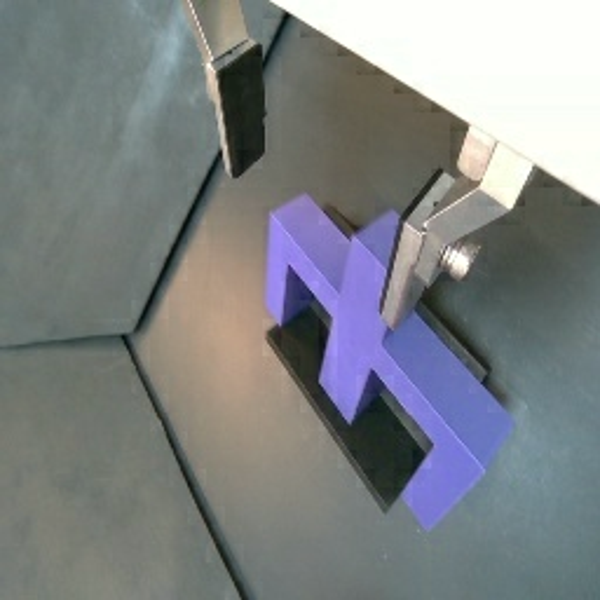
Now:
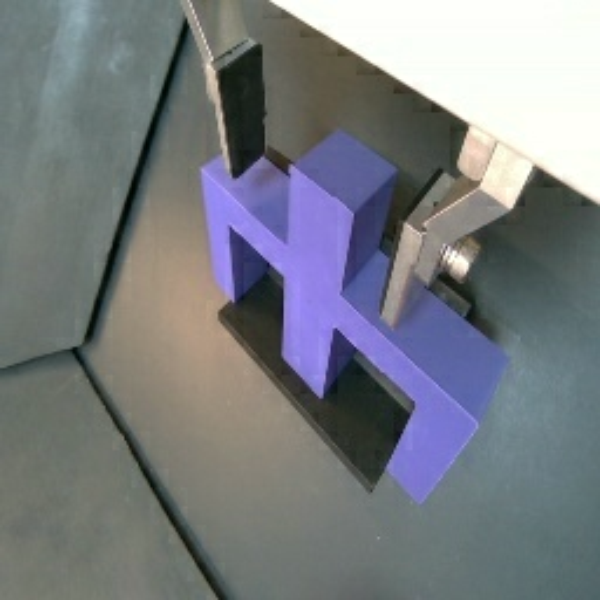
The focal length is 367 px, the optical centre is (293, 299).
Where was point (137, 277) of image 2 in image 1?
[189, 283]
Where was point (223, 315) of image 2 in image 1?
[270, 335]
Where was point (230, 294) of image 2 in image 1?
[278, 318]
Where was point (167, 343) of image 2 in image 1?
[211, 347]
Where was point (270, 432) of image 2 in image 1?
[297, 444]
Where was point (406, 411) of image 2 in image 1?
[423, 450]
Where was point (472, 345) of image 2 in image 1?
[485, 406]
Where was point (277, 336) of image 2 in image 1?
[315, 362]
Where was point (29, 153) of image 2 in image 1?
[112, 161]
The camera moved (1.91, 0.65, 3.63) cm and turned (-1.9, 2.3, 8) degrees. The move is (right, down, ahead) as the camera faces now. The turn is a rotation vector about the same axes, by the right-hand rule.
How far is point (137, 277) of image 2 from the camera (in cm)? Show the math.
In image 1: (189, 283)
Lens distortion: small
With the camera's turn undone = (189, 283) rotated by (1.9, -2.3, -8) degrees = (171, 286)
Disparity in x = 171 − 137 = 34 px
Pixels from centre = 171 − 293 = -122 px
Depth = (focal length × move right − pixels from centre × move ahead) / disparity = (367 × 1.91 − (-122) × 3.63) / 34 = (700.97 − (-442.86)) / 34 = 1143.83 / 34 = 33.6 cm
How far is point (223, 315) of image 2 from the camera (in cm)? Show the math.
In image 1: (270, 335)
Lens distortion: small, but non-square pixels can throw off triangulation
Depth by eye ≈ 23.0 cm
